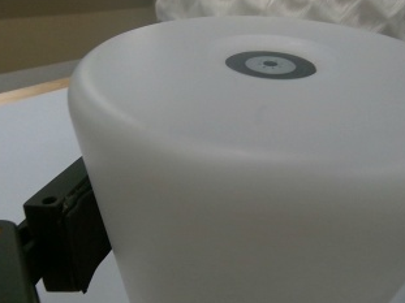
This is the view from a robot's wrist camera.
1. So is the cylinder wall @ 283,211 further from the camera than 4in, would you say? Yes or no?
no
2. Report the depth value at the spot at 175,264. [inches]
2.3in
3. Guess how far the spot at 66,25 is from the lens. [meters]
1.422m
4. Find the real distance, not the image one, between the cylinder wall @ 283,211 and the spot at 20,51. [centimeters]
165.2cm
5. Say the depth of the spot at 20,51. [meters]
1.370m
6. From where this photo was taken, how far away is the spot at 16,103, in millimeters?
372mm
